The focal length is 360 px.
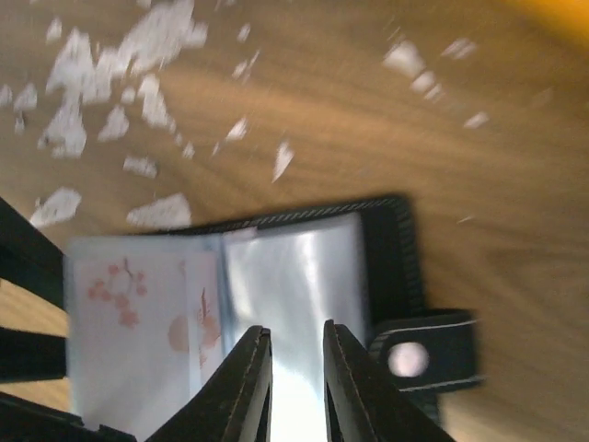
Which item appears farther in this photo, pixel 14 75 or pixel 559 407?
pixel 14 75

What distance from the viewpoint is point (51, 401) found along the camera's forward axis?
0.580 feet

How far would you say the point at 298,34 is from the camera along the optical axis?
14.5cm

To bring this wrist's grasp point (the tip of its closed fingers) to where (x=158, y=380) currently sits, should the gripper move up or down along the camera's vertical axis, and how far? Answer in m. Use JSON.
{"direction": "down", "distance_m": 0.023}

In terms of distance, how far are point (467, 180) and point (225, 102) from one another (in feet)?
0.333

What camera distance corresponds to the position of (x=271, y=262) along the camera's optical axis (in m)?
0.134

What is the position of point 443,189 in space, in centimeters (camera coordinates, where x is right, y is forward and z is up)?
(5.2, 12.7, 1.2)

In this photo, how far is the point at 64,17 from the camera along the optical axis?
0.604ft

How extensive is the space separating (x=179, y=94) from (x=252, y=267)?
8.7 centimetres

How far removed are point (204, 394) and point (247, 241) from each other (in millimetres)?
80

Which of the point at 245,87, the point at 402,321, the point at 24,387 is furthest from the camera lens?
the point at 24,387

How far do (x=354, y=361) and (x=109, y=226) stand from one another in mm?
143

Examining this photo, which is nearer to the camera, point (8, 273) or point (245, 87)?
point (8, 273)

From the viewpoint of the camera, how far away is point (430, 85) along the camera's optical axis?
129 mm

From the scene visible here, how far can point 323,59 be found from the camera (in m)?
0.142

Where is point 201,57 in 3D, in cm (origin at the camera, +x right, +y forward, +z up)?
(-4.2, 15.9, 7.3)

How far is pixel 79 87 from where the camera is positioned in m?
0.179

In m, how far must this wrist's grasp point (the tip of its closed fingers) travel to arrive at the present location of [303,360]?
0.036

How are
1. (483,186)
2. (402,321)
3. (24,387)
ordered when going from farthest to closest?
(24,387) > (483,186) > (402,321)

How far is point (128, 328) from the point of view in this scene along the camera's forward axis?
4.82 inches

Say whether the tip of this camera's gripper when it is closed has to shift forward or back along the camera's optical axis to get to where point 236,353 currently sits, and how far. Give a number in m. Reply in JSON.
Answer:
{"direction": "back", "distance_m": 0.019}

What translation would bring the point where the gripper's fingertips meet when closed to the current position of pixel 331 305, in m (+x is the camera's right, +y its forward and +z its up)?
(0.012, 0.030, 0.004)

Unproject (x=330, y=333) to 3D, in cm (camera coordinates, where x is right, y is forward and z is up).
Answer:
(0.8, 8.7, -2.7)

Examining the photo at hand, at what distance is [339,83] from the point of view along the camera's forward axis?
5.49 inches

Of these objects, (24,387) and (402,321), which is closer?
(402,321)

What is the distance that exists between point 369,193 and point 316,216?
0.022 m

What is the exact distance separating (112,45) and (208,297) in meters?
0.133
